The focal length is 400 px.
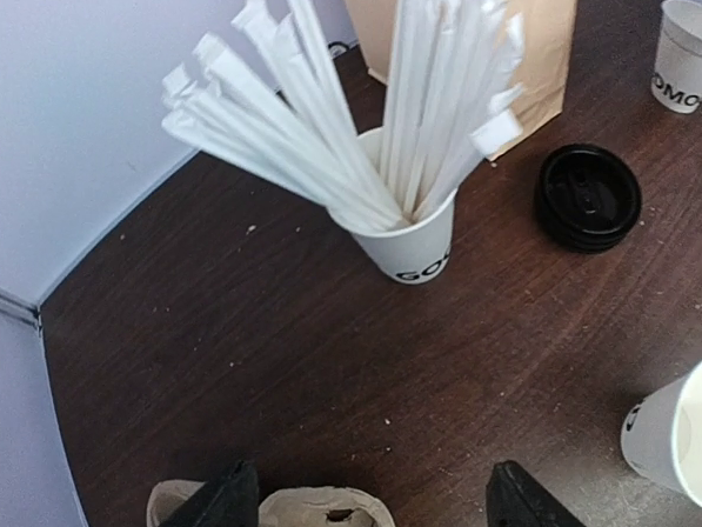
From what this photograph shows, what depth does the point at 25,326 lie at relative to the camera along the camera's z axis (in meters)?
0.490

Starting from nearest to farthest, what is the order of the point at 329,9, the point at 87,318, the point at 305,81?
1. the point at 305,81
2. the point at 87,318
3. the point at 329,9

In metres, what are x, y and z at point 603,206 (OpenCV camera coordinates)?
(0.208, -0.049, 0.279)

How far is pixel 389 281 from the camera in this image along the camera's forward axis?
336 millimetres

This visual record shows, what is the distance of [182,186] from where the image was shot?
476mm

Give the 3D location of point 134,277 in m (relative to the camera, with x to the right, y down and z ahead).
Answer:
(-0.265, 0.014, 0.436)

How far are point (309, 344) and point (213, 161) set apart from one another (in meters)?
0.283

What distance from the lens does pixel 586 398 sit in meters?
0.248

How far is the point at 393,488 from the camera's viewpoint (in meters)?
0.263

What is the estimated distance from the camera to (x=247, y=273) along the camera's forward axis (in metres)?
0.384

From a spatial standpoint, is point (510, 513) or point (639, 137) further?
point (639, 137)

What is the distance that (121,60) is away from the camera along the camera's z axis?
1.239 feet

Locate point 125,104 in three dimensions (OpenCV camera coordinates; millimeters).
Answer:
(-285, -201, 417)

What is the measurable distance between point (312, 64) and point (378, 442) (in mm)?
267

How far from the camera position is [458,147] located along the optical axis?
20.3 cm

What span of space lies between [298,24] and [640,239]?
1.045ft

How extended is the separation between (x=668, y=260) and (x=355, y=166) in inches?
10.96

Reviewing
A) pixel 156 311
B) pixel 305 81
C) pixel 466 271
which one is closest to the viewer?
pixel 305 81

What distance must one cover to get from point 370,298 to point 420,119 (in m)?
0.164

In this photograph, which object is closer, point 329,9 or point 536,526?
point 536,526

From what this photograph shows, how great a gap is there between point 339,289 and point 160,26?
0.374 metres

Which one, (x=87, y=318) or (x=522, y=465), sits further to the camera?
(x=87, y=318)

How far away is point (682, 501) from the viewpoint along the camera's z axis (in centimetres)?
18.6
